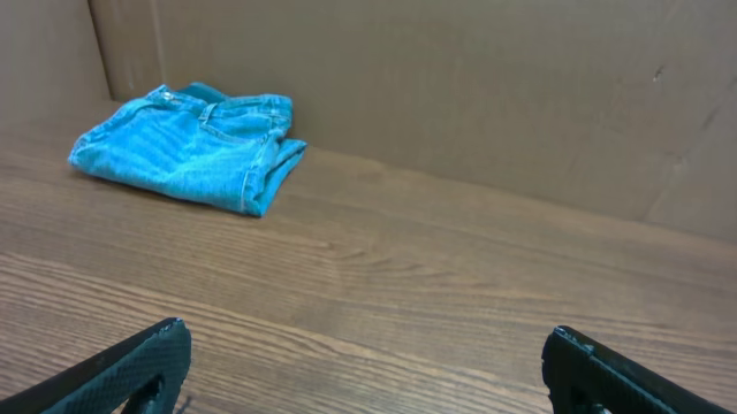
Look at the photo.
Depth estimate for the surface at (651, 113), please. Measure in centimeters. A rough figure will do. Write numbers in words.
fifty-two centimetres
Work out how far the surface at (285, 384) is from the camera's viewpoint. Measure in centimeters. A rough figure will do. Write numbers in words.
twenty-six centimetres
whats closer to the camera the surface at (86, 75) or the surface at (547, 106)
the surface at (547, 106)
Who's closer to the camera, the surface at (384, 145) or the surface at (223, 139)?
the surface at (223, 139)
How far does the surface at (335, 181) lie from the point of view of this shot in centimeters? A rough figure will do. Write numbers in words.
fifty-four centimetres
